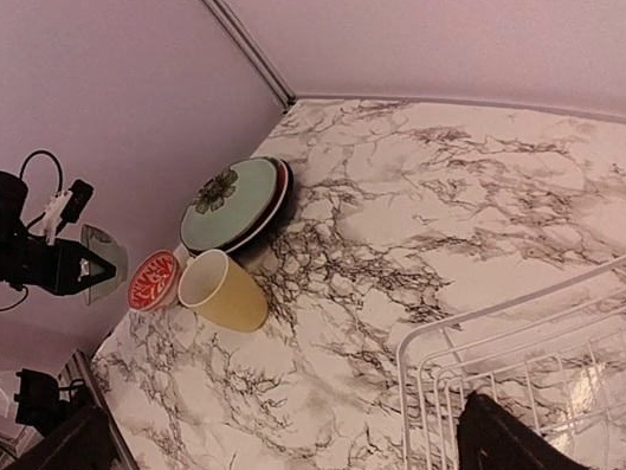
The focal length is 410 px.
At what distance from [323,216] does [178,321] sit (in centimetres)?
28.5

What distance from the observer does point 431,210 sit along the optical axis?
49.3 cm

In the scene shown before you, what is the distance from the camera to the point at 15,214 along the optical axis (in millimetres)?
351

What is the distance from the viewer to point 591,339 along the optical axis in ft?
0.998

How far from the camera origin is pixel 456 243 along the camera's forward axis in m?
0.445

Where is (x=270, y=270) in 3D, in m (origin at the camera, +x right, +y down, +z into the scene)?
(-0.060, 0.051, 0.578)

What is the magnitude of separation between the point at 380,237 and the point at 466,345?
0.608 feet

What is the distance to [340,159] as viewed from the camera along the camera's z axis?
64.9cm

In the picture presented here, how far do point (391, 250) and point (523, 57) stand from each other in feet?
1.026

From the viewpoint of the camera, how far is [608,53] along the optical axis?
363 mm

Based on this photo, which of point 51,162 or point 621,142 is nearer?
point 621,142

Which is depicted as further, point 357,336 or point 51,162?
point 51,162

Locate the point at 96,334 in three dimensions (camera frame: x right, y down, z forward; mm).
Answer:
(-453, 214, 760)

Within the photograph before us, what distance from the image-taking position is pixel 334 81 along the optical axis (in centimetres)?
76.8

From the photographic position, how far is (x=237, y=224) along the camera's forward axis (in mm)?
627

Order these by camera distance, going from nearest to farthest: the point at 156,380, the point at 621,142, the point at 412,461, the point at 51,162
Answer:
1. the point at 412,461
2. the point at 621,142
3. the point at 156,380
4. the point at 51,162

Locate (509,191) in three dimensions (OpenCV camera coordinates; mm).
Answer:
(234, -50, 446)

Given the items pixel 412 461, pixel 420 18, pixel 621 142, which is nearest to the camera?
pixel 412 461

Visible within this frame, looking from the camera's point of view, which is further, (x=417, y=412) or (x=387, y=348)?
(x=387, y=348)

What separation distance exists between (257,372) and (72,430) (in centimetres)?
42.4

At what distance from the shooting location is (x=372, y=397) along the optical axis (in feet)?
1.276

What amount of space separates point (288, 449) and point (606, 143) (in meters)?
0.507

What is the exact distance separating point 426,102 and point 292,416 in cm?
50.2
